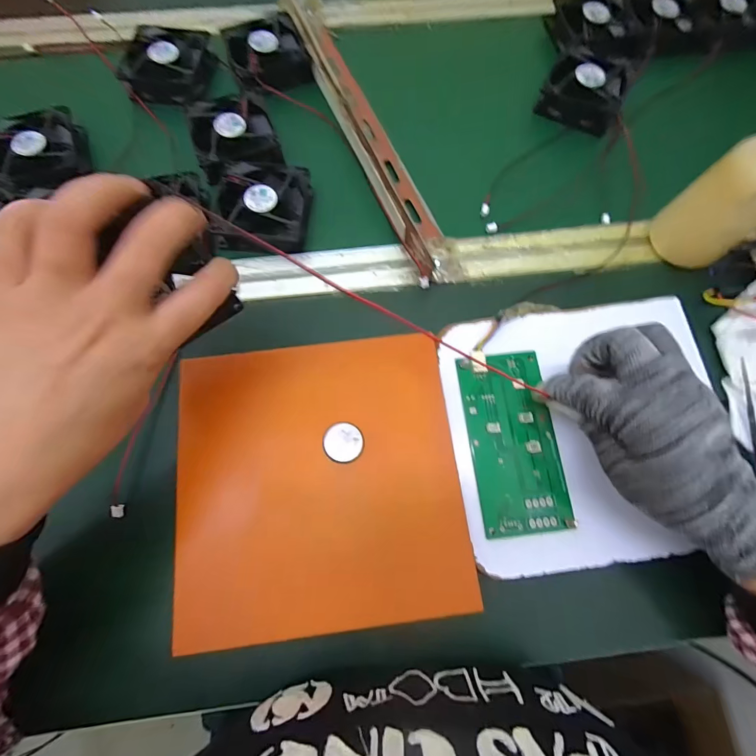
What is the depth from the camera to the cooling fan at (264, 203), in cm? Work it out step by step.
Opposite edges: (215, 205), (313, 205)
Real size across the view ≈ 9.1 cm
Size in pixels = 313 - 215 = 98 px
Focal length ≈ 380 px
Distance from the camera = focal length * real size / size in pixels = 380 * 9.1 / 98 = 35.3 cm
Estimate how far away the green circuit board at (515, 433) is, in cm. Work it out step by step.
Opposite edges: (500, 354), (531, 534)
Real size across the view ≈ 13.7 cm
Size in pixels = sqrt((531 - 500)^2 + (534 - 354)^2) = 183 px
Distance from the camera = focal length * real size / size in pixels = 380 * 13.7 / 183 = 28.4 cm
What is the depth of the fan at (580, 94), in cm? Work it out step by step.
Opposite edges: (545, 80), (621, 106)
Real size across the view ≈ 8.4 cm
Size in pixels = sqrt((621 - 545)^2 + (106 - 80)^2) = 80 px
Distance from the camera = focal length * real size / size in pixels = 380 * 8.4 / 80 = 39.9 cm
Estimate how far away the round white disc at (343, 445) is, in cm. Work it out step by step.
Opposite edges: (343, 421), (343, 464)
Real size across the view ≈ 3.2 cm
Size in pixels = 464 - 421 = 43 px
Distance from the camera = focal length * real size / size in pixels = 380 * 3.2 / 43 = 28.3 cm
